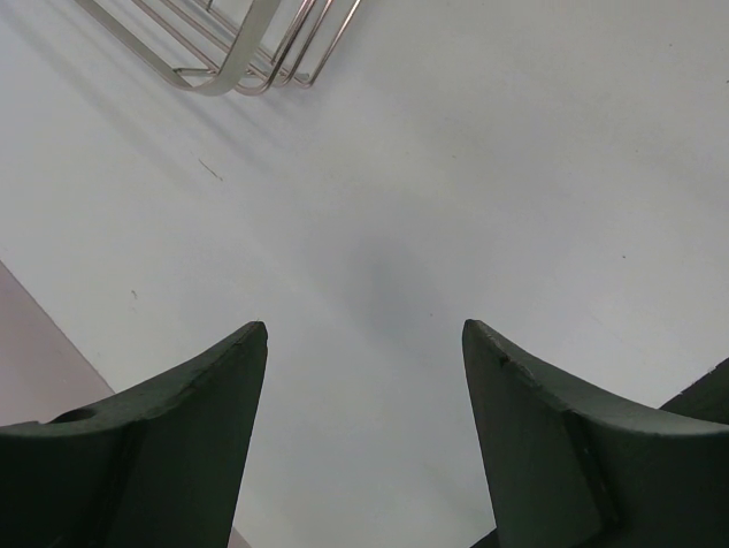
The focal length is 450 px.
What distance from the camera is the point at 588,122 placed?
0.222 m

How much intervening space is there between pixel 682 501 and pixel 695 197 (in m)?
0.208

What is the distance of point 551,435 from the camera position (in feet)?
0.259

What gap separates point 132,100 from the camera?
0.340 metres

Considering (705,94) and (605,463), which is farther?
(705,94)

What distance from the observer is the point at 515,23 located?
227 millimetres

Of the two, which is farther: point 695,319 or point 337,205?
point 337,205

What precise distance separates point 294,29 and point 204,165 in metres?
0.115

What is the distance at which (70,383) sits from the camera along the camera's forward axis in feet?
1.443

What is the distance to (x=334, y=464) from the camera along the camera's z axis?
32.6 cm

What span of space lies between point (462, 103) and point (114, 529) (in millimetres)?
241

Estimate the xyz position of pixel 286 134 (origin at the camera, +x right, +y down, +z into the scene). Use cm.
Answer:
(-5.1, -9.1, 29.3)

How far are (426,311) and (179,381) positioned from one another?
0.199 m

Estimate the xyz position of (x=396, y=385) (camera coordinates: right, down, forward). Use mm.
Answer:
(21, 73, 295)

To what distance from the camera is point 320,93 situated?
278mm

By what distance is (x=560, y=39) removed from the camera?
22.0cm

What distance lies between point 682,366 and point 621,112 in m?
0.132

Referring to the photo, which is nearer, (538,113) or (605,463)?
(605,463)

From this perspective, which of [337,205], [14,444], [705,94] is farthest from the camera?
[337,205]

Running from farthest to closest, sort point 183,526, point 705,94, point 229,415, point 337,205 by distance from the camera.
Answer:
point 337,205 → point 705,94 → point 229,415 → point 183,526

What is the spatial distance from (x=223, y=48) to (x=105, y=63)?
0.397ft

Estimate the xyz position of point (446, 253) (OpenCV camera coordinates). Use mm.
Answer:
(49, -12, 266)

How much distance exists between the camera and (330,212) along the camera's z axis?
29.1 centimetres
